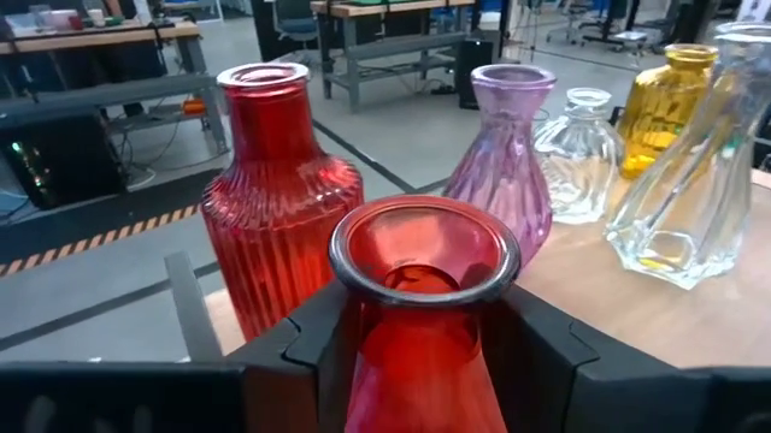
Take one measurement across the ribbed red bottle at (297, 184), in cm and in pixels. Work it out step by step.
Actual span ≈ 5.8 cm
Edges: (203, 217), (354, 165)
Apparent span = √((354 − 203)² + (217 − 165)²) = 160 px
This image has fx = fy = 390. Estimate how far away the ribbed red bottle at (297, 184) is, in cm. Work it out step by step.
Distance = focal length × actual span ÷ apparent span = 390 × 5.8 ÷ 160 = 14.1 cm
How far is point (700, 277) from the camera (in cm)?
21.4
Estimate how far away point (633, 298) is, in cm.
20.8
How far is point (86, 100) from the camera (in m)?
2.102
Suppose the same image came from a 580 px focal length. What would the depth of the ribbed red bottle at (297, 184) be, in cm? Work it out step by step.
Distance = focal length × actual span ÷ apparent span = 580 × 5.8 ÷ 160 = 21.0 cm
